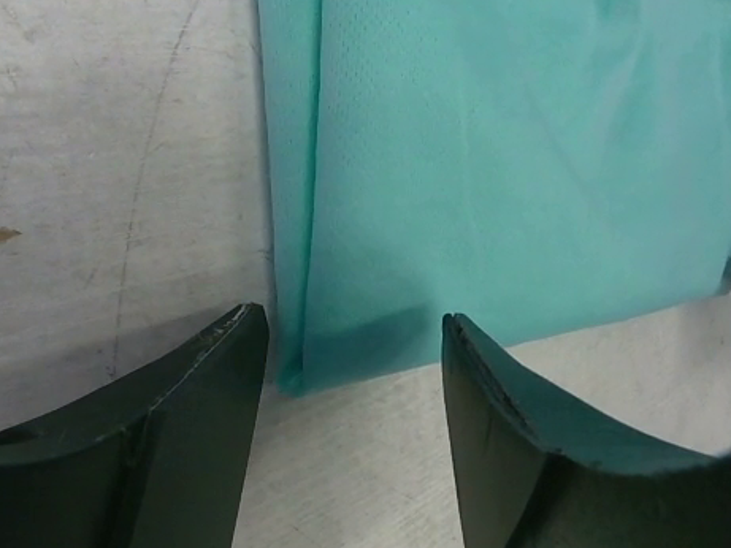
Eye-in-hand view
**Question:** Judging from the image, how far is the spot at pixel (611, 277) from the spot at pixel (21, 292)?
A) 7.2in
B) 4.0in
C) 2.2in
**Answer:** A)

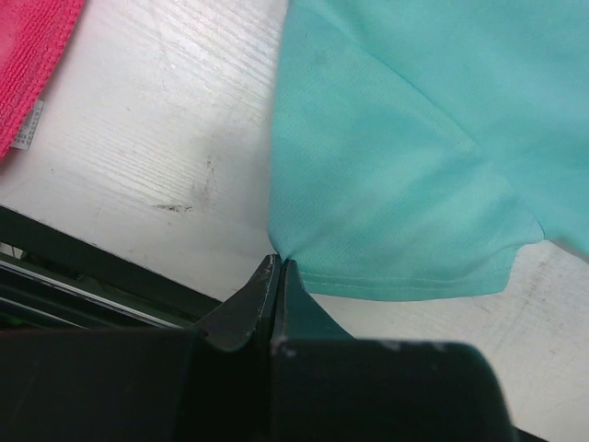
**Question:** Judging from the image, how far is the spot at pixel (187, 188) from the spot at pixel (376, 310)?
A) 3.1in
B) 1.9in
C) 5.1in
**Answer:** C)

